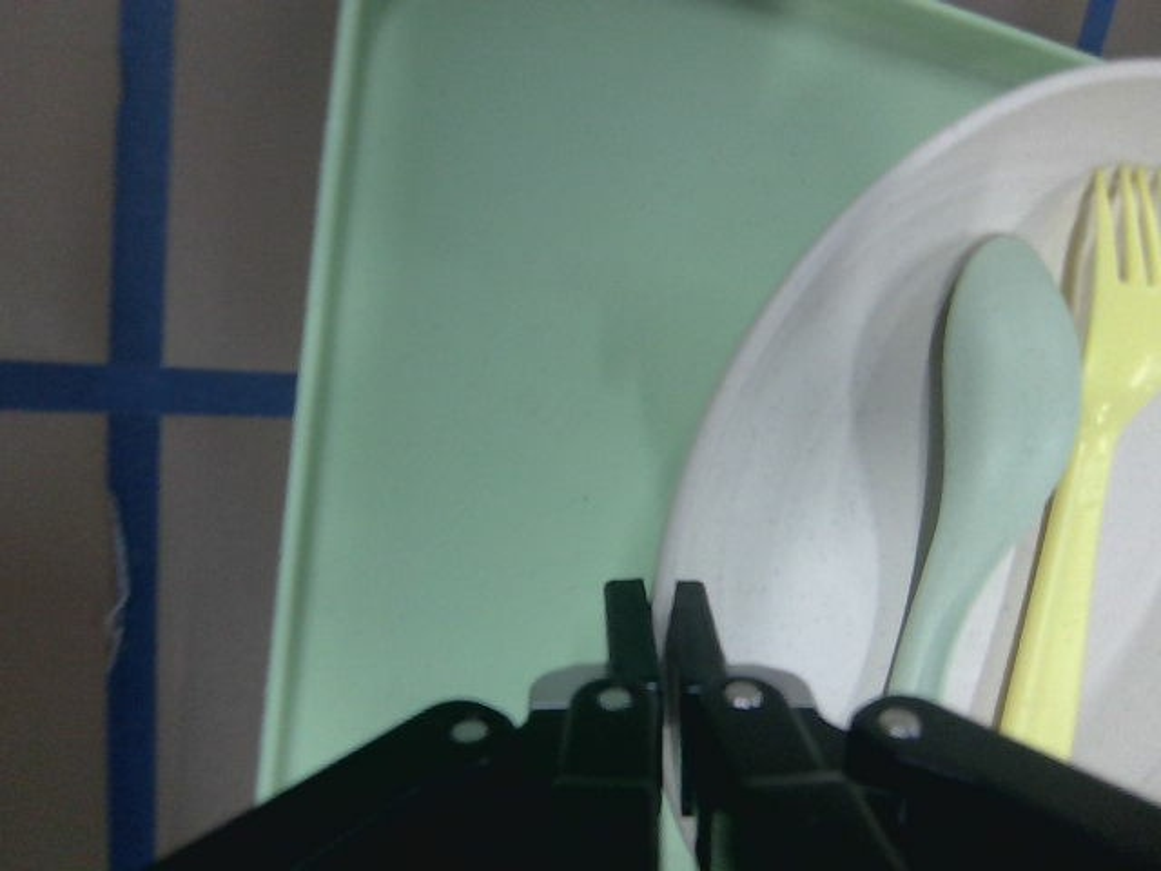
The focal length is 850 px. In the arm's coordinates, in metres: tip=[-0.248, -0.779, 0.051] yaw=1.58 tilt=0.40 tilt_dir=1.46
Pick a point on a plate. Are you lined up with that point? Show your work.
Plate: at (804, 499)
Going straight down, the gripper lands at: (540, 520)
Error right in the picture ≈ 0.039 m
Error up in the picture ≈ 0.019 m
Picture right, in the arm's axes = (cos(yaw), sin(yaw)) = (cos(1.58), sin(1.58)) = (-0.009, 1.000)
Picture up, in the arm's axes = (-sin(yaw), cos(yaw)) = (-1.000, -0.009)
Move = error right × picture right + error up × picture up = 0.039 × (-0.009, 1.000) + 0.019 × (-1.000, -0.009) = (-0.019, 0.039) m
New position = tip + move = (-0.248, -0.779) + (-0.019, 0.039) = (-0.267, -0.740) m
Length of the move = √((-0.019)² + 0.039²) = 0.043 m
Lined up (within 0.02 m)? 0.043 ≥ 0.02, so no
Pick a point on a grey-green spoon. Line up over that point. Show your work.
Grey-green spoon: at (1009, 340)
Going straight down, the gripper lands at: (540, 520)
Error right in the picture ≈ 0.076 m
Error up in the picture ≈ 0.050 m
Picture right, in the arm's axes = (cos(yaw), sin(yaw)) = (cos(1.58), sin(1.58)) = (-0.009, 1.000)
Picture up, in the arm's axes = (-sin(yaw), cos(yaw)) = (-1.000, -0.009)
Move = error right × picture right + error up × picture up = 0.076 × (-0.009, 1.000) + 0.050 × (-1.000, -0.009) = (-0.051, 0.076) m
New position = tip + move = (-0.248, -0.779) + (-0.051, 0.076) = (-0.299, -0.703) m
Length of the move = √((-0.051)² + 0.076²) = 0.092 m
Lined up before the move (within 0.02 m)? 0.092 ≥ 0.02, so no
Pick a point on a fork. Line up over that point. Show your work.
Fork: at (1121, 345)
Going straight down, the gripper lands at: (540, 520)
Error right in the picture ≈ 0.106 m
Error up in the picture ≈ 0.048 m
Picture right, in the arm's axes = (cos(yaw), sin(yaw)) = (cos(1.58), sin(1.58)) = (-0.009, 1.000)
Picture up, in the arm's axes = (-sin(yaw), cos(yaw)) = (-1.000, -0.009)
Move = error right × picture right + error up × picture up = 0.106 × (-0.009, 1.000) + 0.048 × (-1.000, -0.009) = (-0.049, 0.106) m
New position = tip + move = (-0.248, -0.779) + (-0.049, 0.106) = (-0.297, -0.673) m
Length of the move = √((-0.049)² + 0.106²) = 0.117 m
Lined up before the move (within 0.02 m)? 0.117 ≥ 0.02, so no
